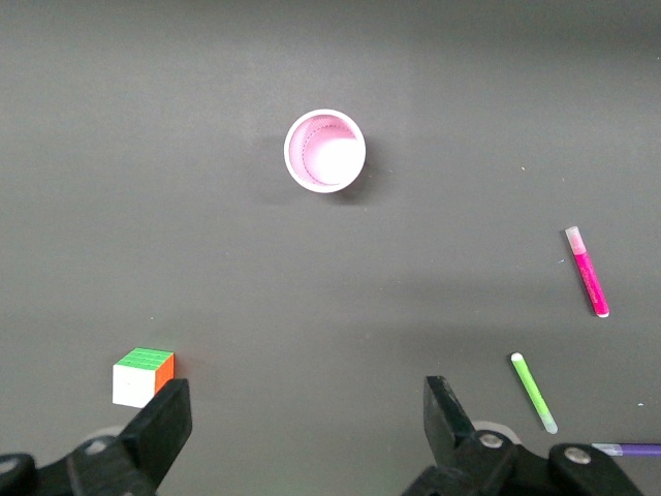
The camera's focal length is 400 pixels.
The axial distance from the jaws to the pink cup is 0.370 m.
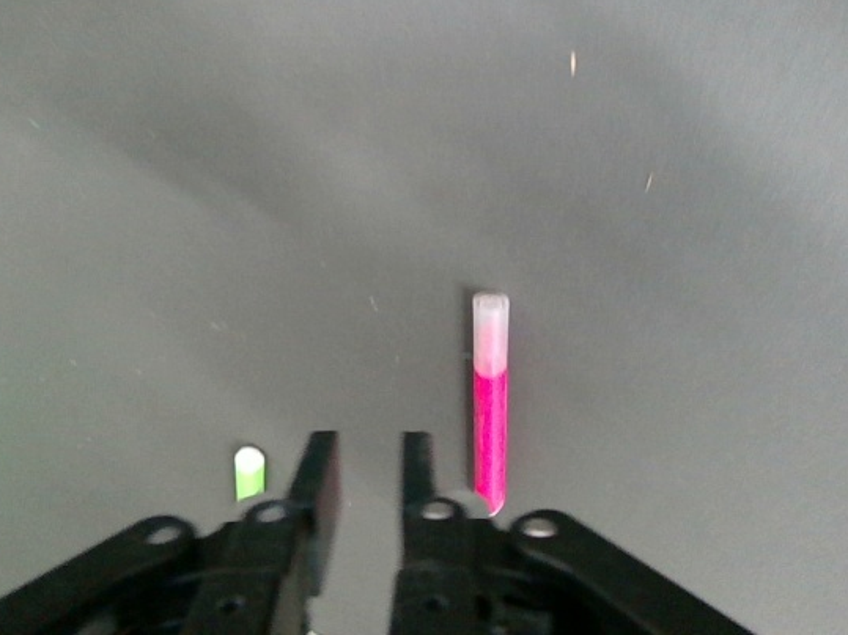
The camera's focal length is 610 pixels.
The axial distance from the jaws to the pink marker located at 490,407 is 0.122 m.
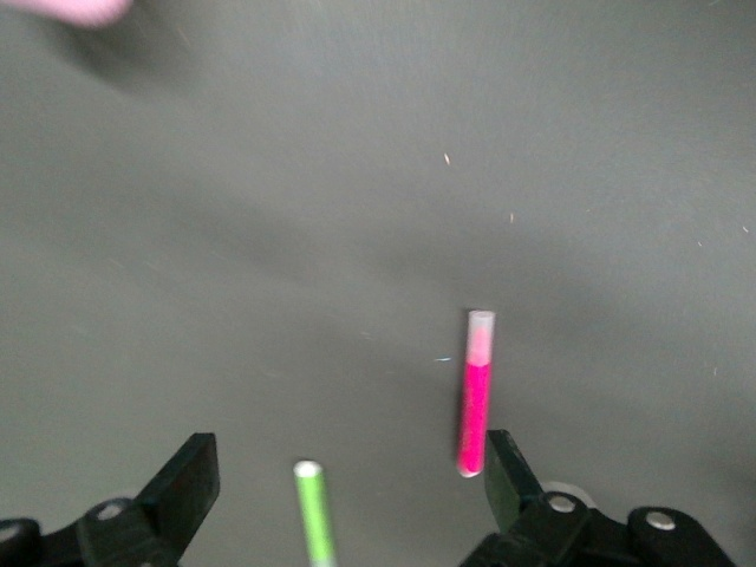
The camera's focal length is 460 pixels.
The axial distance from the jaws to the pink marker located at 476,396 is 0.154 m.
